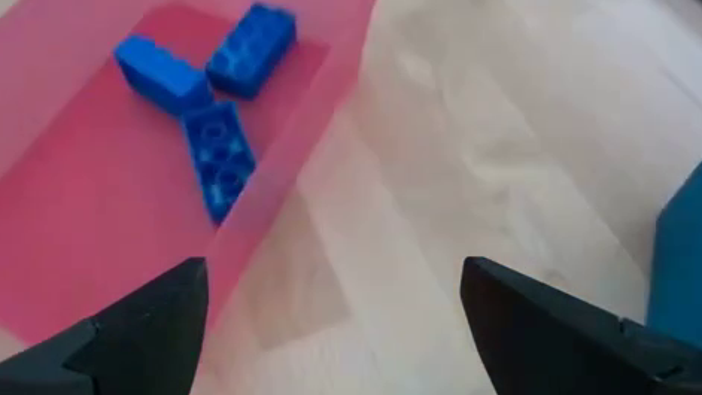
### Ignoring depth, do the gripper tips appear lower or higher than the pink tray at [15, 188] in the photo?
lower

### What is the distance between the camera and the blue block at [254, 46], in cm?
approximately 30.0 centimeters

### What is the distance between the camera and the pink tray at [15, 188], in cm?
approximately 28.6 centimeters

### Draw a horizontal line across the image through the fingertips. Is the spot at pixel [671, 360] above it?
nope

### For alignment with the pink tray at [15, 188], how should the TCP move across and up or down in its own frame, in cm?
17.4 centimeters left, 4.2 centimeters down

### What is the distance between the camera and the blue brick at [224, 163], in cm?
approximately 25.5 centimeters

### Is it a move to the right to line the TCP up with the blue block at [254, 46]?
nope

